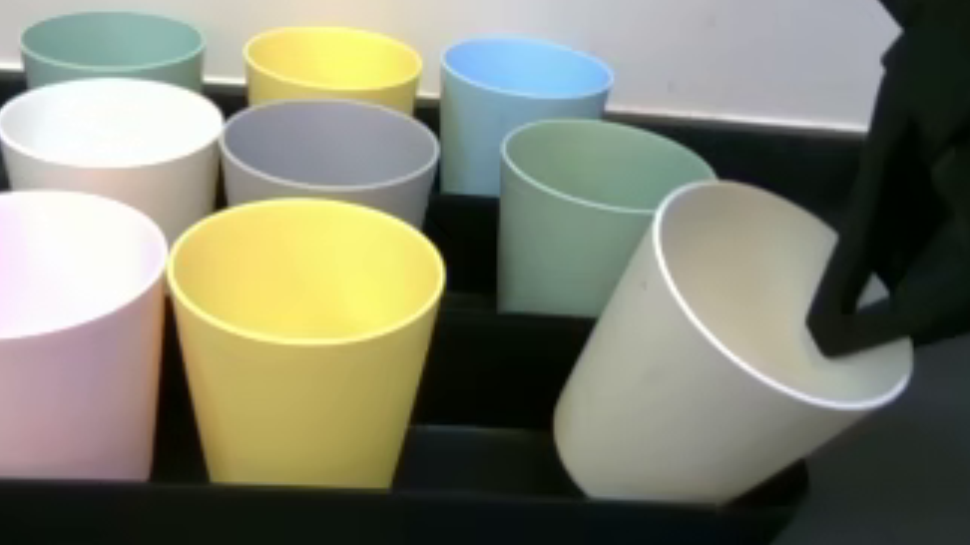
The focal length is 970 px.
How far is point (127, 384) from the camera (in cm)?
25.1
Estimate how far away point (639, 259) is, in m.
0.264
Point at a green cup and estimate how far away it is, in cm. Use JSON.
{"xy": [85, 43], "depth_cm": 41.8}
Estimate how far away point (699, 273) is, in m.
0.285
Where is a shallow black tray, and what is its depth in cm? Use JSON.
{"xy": [483, 522], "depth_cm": 26.7}
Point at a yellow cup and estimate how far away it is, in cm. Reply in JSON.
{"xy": [303, 276], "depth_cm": 29.4}
